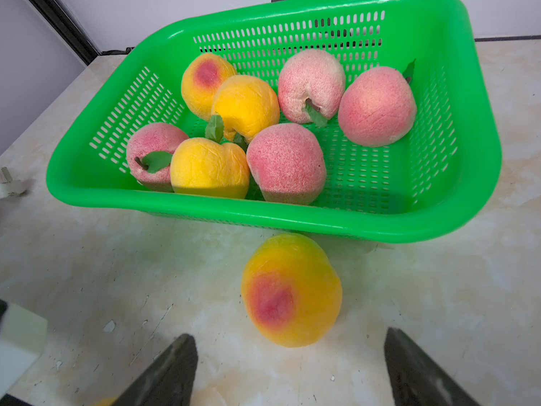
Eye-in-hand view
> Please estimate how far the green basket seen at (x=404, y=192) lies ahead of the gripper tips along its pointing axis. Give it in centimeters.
16.4 cm
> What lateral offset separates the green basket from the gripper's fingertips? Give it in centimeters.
right: 11.3 cm
